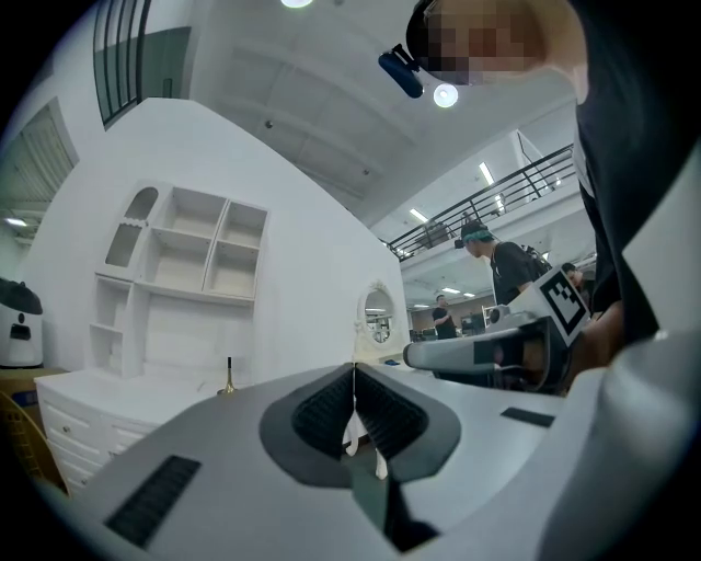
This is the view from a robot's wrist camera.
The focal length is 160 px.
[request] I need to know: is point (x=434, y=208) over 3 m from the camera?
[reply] yes
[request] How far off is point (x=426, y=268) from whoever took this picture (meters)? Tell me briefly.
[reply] Point (x=426, y=268) sits about 3.95 m away.
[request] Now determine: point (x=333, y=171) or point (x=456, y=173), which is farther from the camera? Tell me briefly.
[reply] My answer is point (x=333, y=171).
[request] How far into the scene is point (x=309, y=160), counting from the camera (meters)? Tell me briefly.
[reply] Depth: 4.23 m.
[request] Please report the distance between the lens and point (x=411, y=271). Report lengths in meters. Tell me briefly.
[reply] 4.29 m or so.
